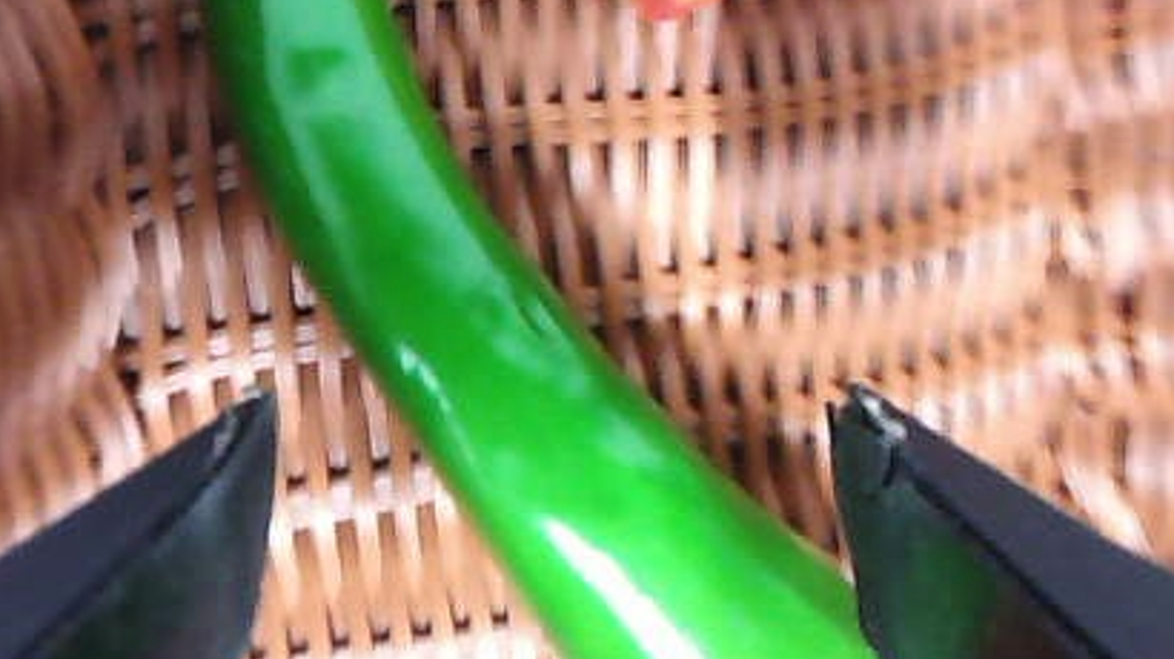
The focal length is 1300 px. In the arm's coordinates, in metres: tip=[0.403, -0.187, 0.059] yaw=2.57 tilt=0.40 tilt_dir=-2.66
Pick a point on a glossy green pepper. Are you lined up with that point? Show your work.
Glossy green pepper: pixel (453, 313)
Going straight down, the gripper lands at: (536, 410)
Gap right in the picture ~ -0.009 m
Gap up in the picture ~ 0.011 m
Picture right, in the arm's axes = (cos(yaw), sin(yaw)) = (cos(2.57), sin(2.57)) = (-0.841, 0.541)
Picture up, in the arm's axes = (-sin(yaw), cos(yaw)) = (-0.541, -0.841)
Move = gap right * picture right + gap up * picture up = -0.009 * (-0.841, 0.541) + 0.011 * (-0.541, -0.841) = (0.002, -0.014) m
Goal = tip + move = (0.403, -0.187) + (0.002, -0.014) = (0.405, -0.201) m
Distance to move = sqrt(0.002**2 + (-0.014)**2) = 0.014 m
Lined up (within 0.02 m)? 0.014 < 0.02, so yes
